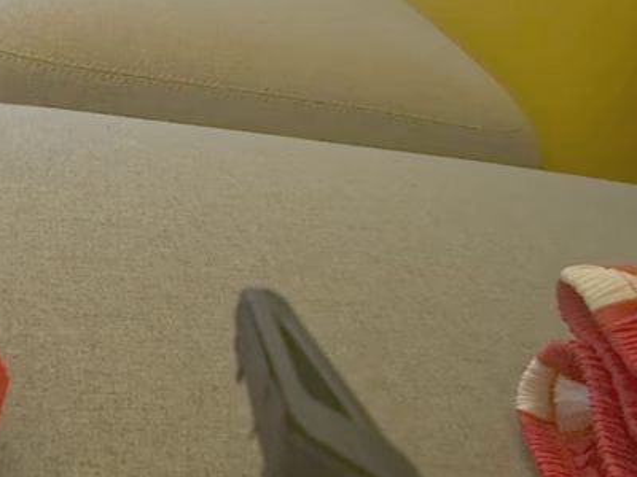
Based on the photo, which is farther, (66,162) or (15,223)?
(66,162)

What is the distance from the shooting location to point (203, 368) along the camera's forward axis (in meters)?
0.273

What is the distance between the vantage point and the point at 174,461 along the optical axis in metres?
0.234

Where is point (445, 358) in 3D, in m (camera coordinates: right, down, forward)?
(0.046, 0.046, 0.325)

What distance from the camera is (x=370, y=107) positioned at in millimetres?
712

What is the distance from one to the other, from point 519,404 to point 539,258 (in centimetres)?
13.8

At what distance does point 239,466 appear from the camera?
0.797 ft

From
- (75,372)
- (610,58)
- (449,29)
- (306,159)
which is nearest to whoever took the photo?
(75,372)

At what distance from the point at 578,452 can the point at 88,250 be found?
185 millimetres

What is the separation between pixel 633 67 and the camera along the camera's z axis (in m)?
0.785

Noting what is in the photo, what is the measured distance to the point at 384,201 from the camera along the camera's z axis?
0.438m

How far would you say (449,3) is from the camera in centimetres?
102.4

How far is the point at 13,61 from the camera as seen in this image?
1.929ft

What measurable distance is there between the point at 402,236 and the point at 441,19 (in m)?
0.684

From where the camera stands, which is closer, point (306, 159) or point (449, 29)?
point (306, 159)

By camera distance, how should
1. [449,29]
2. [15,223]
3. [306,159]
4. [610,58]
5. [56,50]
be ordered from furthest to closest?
[449,29]
[610,58]
[56,50]
[306,159]
[15,223]

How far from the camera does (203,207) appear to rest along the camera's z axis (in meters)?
0.369

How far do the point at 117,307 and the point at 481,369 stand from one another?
0.466 ft

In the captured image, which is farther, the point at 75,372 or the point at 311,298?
the point at 311,298

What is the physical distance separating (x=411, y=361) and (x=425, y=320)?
0.030 metres

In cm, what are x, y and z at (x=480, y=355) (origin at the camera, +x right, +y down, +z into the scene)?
(6.0, 4.6, 33.5)

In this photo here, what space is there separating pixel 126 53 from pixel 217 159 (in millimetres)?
252

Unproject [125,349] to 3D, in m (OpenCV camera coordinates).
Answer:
(-0.065, 0.039, 0.266)
